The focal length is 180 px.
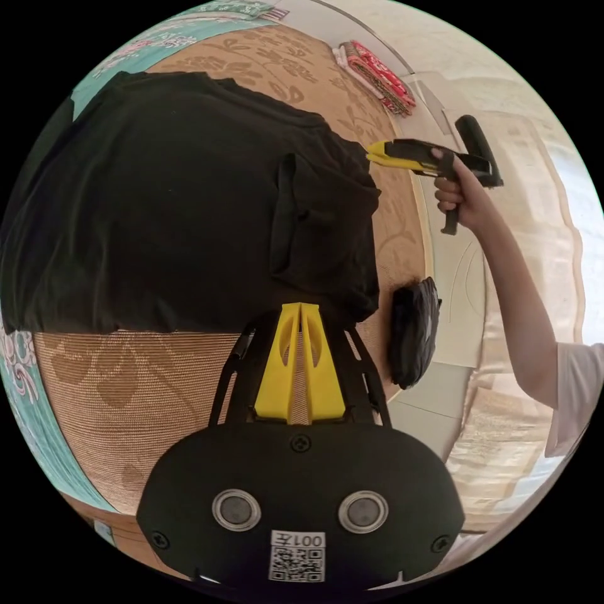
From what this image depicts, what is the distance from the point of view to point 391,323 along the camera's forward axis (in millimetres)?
446

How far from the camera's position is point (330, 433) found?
0.049 m
